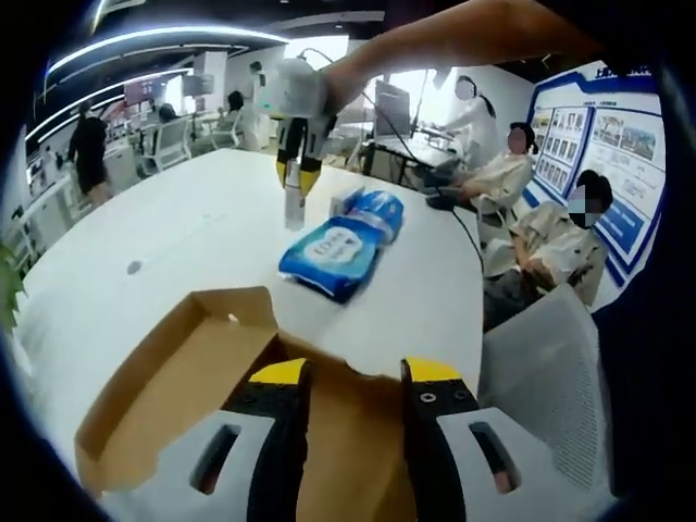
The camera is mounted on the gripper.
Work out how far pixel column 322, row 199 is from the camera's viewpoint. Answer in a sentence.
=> Pixel column 322, row 199 appears at a camera distance of 0.571 m.
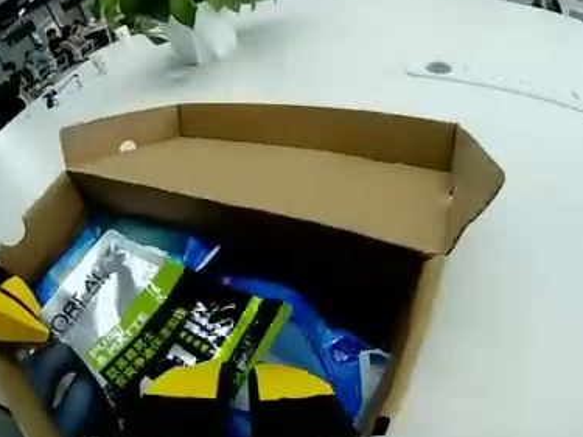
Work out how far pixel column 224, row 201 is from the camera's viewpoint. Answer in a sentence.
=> Pixel column 224, row 201 appears at a camera distance of 0.163 m.
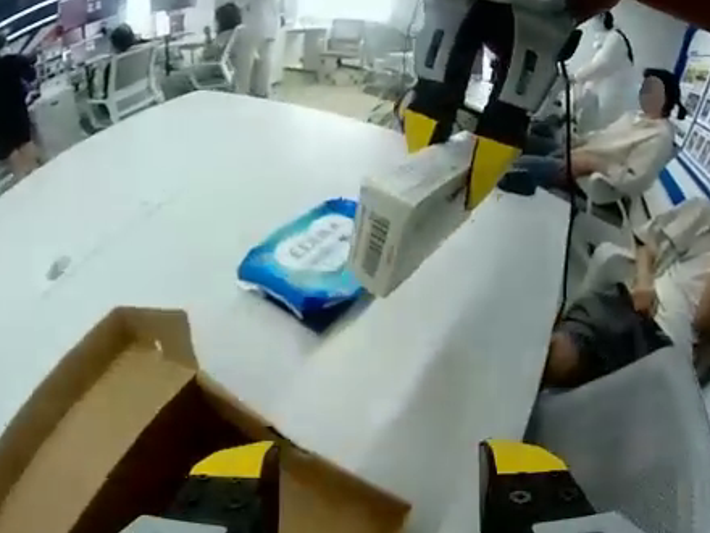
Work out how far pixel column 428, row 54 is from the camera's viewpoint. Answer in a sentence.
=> Pixel column 428, row 54 appears at a camera distance of 0.169 m.
